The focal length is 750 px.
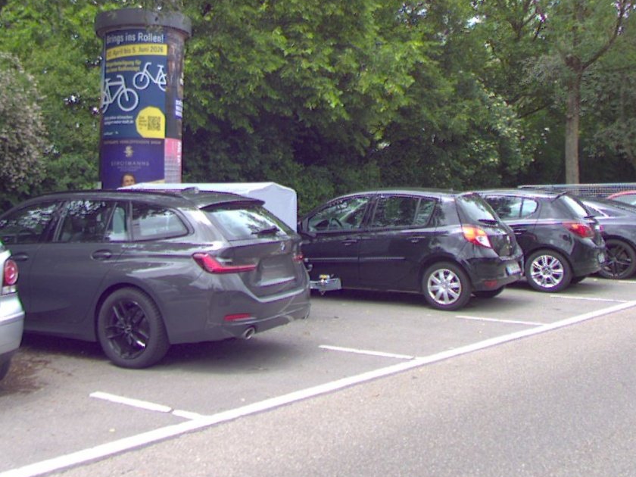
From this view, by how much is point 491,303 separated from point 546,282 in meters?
3.28

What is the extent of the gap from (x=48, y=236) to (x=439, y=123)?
2090cm

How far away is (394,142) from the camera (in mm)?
26452

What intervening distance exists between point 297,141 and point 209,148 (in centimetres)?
548

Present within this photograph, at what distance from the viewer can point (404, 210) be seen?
11.1 meters

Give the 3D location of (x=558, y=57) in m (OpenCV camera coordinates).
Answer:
(8.40, -6.27, 28.19)

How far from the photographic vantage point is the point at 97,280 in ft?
20.3

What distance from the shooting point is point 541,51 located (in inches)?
1254

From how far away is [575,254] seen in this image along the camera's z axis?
11518 mm

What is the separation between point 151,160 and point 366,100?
1106 centimetres

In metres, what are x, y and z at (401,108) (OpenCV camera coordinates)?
(2.62, -4.04, 24.79)

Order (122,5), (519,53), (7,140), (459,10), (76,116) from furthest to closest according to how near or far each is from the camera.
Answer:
1. (519,53)
2. (459,10)
3. (76,116)
4. (7,140)
5. (122,5)

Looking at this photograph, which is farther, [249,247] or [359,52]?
[359,52]

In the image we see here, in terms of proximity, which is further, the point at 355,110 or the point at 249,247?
the point at 355,110

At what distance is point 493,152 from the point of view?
29282 millimetres

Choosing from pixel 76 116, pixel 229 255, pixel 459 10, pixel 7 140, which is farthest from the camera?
pixel 459 10

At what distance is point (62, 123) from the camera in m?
17.2

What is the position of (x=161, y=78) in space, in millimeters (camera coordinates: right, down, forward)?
(-2470, -2435, 11575)

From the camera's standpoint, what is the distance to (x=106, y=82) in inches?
458

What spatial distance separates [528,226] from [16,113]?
408 inches

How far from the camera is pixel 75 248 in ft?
20.8

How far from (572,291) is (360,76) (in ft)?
32.9
